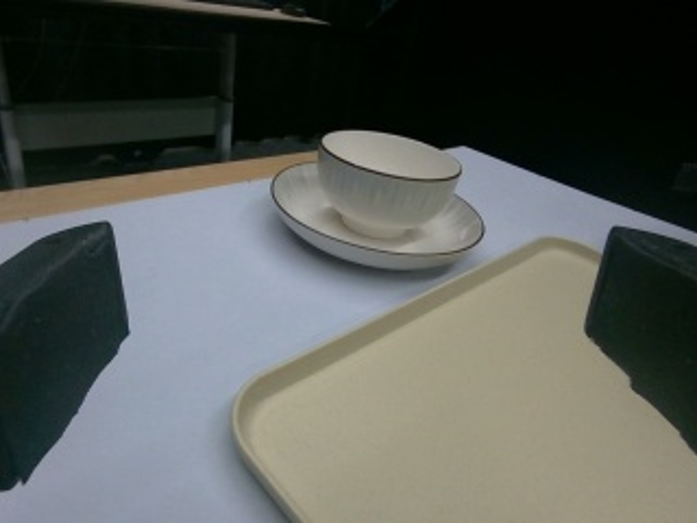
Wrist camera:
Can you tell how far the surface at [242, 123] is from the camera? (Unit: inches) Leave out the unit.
96.9

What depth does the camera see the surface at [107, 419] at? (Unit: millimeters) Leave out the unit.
205

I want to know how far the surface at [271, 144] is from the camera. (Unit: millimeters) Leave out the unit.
2607

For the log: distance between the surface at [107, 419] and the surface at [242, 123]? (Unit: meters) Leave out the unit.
2.435

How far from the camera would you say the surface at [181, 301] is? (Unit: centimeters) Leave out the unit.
28.8

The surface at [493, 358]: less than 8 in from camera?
No

